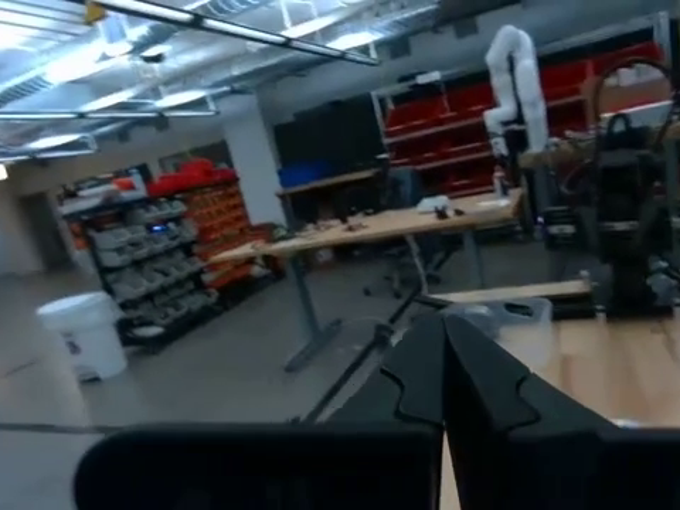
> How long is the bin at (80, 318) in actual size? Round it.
Around 2 feet.
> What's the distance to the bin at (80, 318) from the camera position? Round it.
Around 11 feet.
